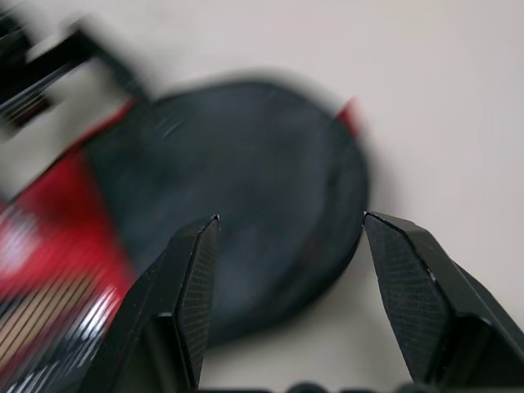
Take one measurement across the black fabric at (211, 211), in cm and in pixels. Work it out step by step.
Real size ≈ 14.1 cm
Edge pixels: (127, 252), (355, 143)
Size in pixels = √((355 - 127)² + (252 - 143)²) = 253 px
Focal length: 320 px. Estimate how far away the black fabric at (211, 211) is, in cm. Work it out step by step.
Distance from the camera = focal length · real size / size in pixels = 320 · 14.1 / 253 = 17.8 cm
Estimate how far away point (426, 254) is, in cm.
7.2
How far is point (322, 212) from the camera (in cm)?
17.0
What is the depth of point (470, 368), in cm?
6.2
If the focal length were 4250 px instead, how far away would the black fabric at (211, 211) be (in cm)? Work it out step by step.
Distance from the camera = focal length · real size / size in pixels = 4250 · 14.1 / 253 = 236.9 cm
